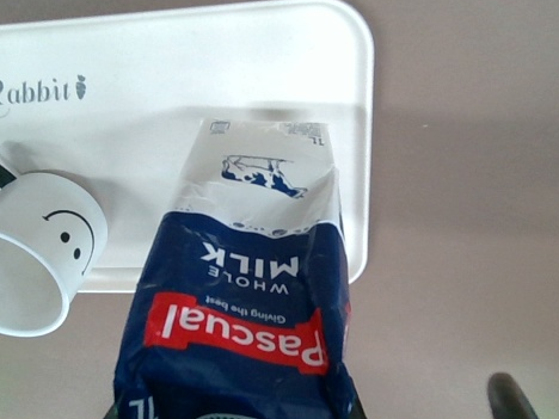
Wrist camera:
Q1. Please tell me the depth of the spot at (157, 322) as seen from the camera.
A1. 12.7 centimeters

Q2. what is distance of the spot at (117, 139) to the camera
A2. 33.2 centimeters

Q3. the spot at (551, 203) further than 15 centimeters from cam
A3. Yes

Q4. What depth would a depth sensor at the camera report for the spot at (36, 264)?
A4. 34.1 centimeters

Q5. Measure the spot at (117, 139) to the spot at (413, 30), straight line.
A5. 21.2 centimeters

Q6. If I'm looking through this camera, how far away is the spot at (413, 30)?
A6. 28.5 centimeters

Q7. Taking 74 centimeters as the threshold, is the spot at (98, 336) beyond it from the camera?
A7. No

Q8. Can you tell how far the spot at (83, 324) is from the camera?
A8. 44.3 centimeters

